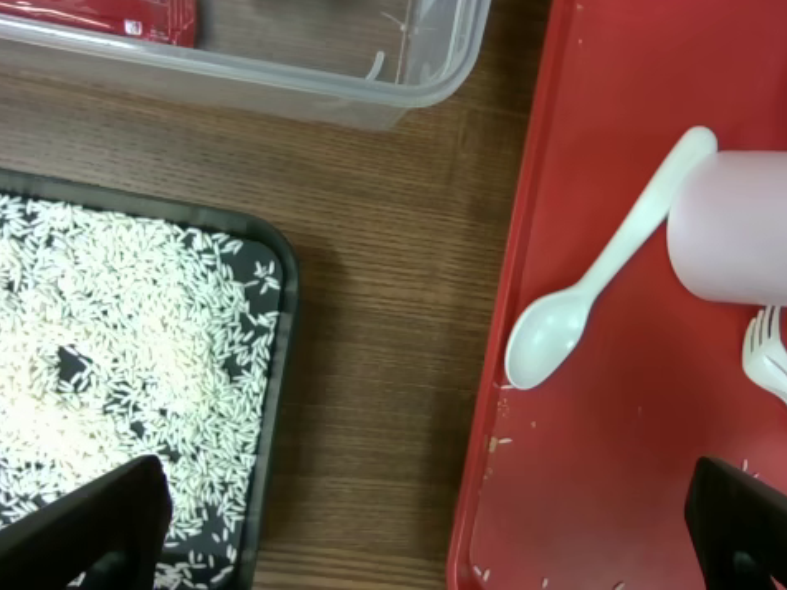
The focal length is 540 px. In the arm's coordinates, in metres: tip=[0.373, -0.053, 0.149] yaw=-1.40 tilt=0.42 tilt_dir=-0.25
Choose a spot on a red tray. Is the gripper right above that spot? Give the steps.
Red tray: pixel (665, 63)
Spot straight below the gripper: (369, 341)
Gap right in the picture ≈ 0.146 m
Gap up in the picture ≈ 0.137 m
Picture right, in the arm's axes = (cos(yaw), sin(yaw)) = (cos(-1.40), sin(-1.40)) = (0.170, -0.985)
Picture up, in the arm's axes = (-sin(yaw), cos(yaw)) = (0.985, 0.170)
Move = gap right × picture right + gap up × picture up = 0.146 × (0.170, -0.985) + 0.137 × (0.985, 0.170) = (0.160, -0.121) m
Goal = tip + move = (0.373, -0.053) + (0.160, -0.121) = (0.533, -0.174) m
Distance to move = √(0.160² + (-0.121)²) = 0.201 m
Lined up (within 0.02 m)? 0.201 ≥ 0.02, so no
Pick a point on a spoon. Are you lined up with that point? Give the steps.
Spoon: pixel (551, 324)
Spot straight below the gripper: (369, 341)
Gap right in the picture ≈ 0.087 m
Gap up in the picture ≈ 0.007 m
Picture right, in the arm's axes = (cos(yaw), sin(yaw)) = (cos(-1.40), sin(-1.40)) = (0.170, -0.985)
Picture up, in the arm's axes = (-sin(yaw), cos(yaw)) = (0.985, 0.170)
Move = gap right × picture right + gap up × picture up = 0.087 × (0.170, -0.985) + 0.007 × (0.985, 0.170) = (0.022, -0.085) m
Goal = tip + move = (0.373, -0.053) + (0.022, -0.085) = (0.395, -0.138) m
Distance to move = √(0.022² + (-0.085)²) = 0.088 m
Lined up (within 0.02 m)? 0.088 ≥ 0.02, so no
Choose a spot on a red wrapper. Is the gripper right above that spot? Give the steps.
Red wrapper: pixel (169, 27)
Spot straight below the gripper: (369, 341)
Gap right in the picture ≈ -0.084 m
Gap up in the picture ≈ 0.135 m
Picture right, in the arm's axes = (cos(yaw), sin(yaw)) = (cos(-1.40), sin(-1.40)) = (0.170, -0.985)
Picture up, in the arm's axes = (-sin(yaw), cos(yaw)) = (0.985, 0.170)
Move = gap right × picture right + gap up × picture up = -0.084 × (0.170, -0.985) + 0.135 × (0.985, 0.170) = (0.119, 0.106) m
Goal = tip + move = (0.373, -0.053) + (0.119, 0.106) = (0.492, 0.053) m
Distance to move = √(0.119² + 0.106²) = 0.159 m
Lined up (within 0.02 m)? 0.159 ≥ 0.02, so no
